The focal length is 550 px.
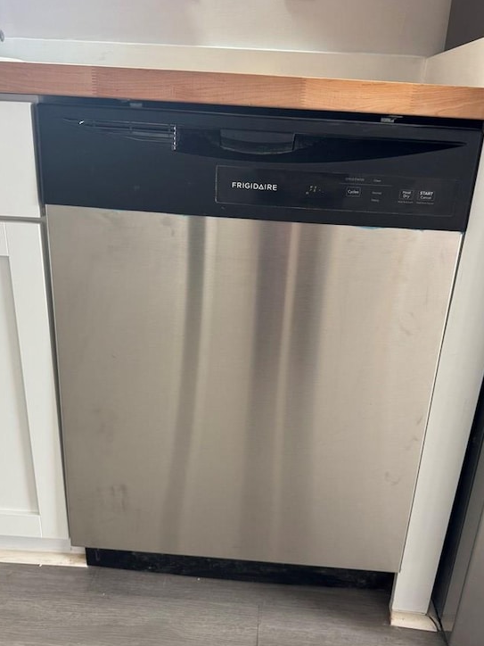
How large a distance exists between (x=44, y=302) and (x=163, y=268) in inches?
8.1

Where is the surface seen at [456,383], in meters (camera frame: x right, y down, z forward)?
(0.34, 0.09, 0.85)

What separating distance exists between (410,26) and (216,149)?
2.49 ft

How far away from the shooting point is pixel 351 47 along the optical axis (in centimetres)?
124

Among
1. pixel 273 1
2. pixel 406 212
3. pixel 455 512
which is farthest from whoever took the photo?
pixel 273 1

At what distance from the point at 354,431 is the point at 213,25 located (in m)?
0.95

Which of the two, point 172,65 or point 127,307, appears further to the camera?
point 172,65

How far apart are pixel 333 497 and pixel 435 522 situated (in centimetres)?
18

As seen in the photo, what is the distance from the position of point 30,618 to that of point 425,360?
0.83 metres

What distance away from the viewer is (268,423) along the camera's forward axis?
0.89 metres

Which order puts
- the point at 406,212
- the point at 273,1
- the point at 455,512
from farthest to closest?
the point at 273,1, the point at 455,512, the point at 406,212

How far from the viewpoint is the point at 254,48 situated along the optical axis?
4.10 ft

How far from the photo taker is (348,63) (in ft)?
4.05

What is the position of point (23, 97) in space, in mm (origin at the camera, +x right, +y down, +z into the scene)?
(-301, -311, 764)

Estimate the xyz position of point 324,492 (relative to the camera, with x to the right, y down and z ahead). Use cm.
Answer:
(14, 29, 93)

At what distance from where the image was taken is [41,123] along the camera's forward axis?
769 mm

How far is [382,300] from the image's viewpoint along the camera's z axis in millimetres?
806

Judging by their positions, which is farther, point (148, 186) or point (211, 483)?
point (211, 483)

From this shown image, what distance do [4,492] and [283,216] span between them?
0.72 meters

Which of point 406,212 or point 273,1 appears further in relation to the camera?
point 273,1

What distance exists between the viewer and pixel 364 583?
1.08 meters

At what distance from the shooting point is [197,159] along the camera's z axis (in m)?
0.76

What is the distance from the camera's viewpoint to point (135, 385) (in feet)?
2.91
